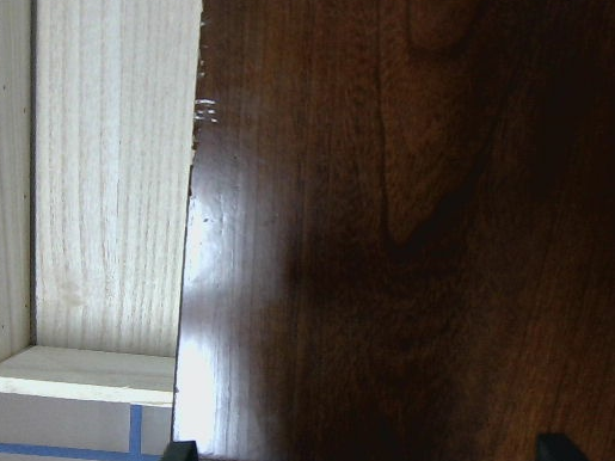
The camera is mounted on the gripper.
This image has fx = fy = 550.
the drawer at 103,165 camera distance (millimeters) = 347
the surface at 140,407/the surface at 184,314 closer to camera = surface at 184,314
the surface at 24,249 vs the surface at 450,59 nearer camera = surface at 450,59
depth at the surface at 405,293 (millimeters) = 264
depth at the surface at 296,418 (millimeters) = 273
